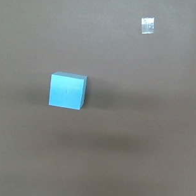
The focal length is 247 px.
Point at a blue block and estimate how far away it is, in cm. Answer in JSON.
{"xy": [67, 90], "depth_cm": 47.2}
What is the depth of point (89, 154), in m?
0.57
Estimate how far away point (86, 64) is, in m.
0.51
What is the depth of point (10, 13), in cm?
48.4
